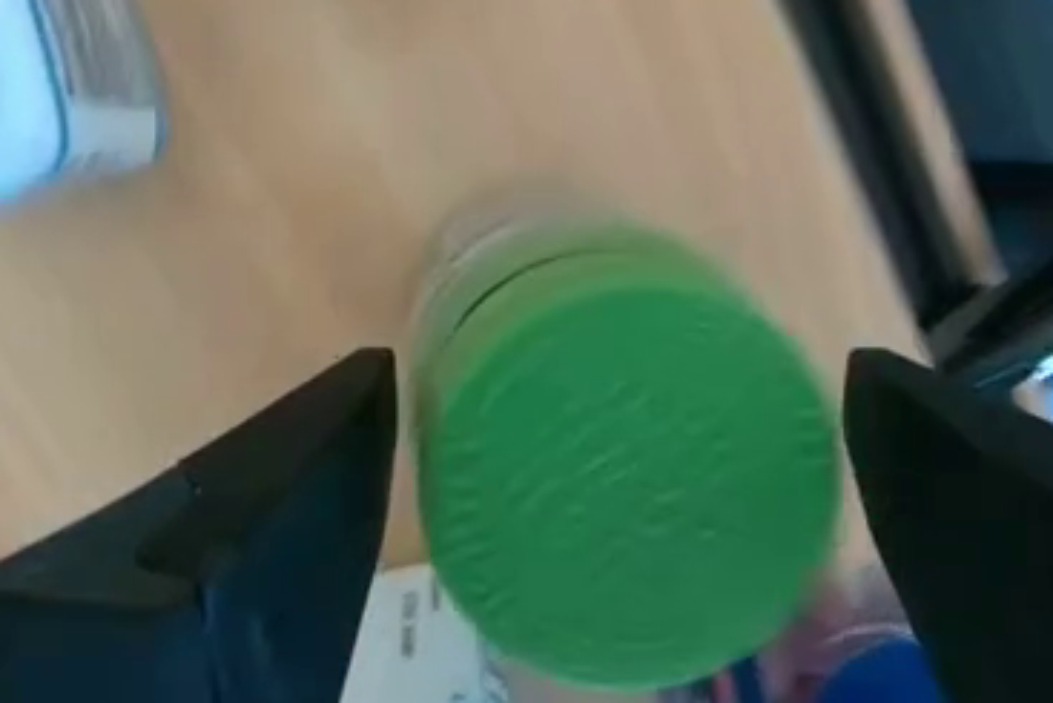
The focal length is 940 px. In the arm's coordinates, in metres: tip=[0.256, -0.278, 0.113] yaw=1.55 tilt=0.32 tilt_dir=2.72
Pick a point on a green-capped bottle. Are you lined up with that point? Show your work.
Green-capped bottle: pixel (615, 443)
Spot straight below the gripper: (607, 411)
Offset right in the picture ≈ -0.003 m
Offset up in the picture ≈ 0.001 m
Picture right, in the arm's axes = (cos(yaw), sin(yaw)) = (cos(1.55), sin(1.55)) = (0.021, 1.000)
Picture up, in the arm's axes = (-sin(yaw), cos(yaw)) = (-1.000, 0.021)
Move = offset right × picture right + offset up × picture up = -0.003 × (0.021, 1.000) + 0.001 × (-1.000, 0.021) = (-0.001, -0.003) m
Goal = tip + move = (0.256, -0.278) + (-0.001, -0.003) = (0.255, -0.281) m
Length of the move = √((-0.001)² + (-0.003)²) = 0.003 m
Lined up (within 0.02 m)? 0.003 < 0.02, so yes
